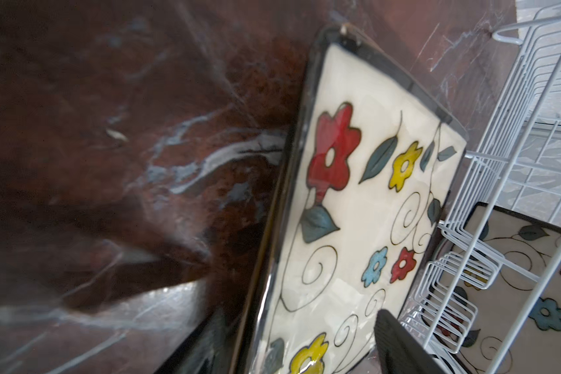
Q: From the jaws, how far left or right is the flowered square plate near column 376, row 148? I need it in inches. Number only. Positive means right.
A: 1.6
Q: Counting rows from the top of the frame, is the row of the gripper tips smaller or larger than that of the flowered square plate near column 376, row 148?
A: larger
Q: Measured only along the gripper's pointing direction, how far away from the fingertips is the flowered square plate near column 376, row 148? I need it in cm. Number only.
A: 5.3
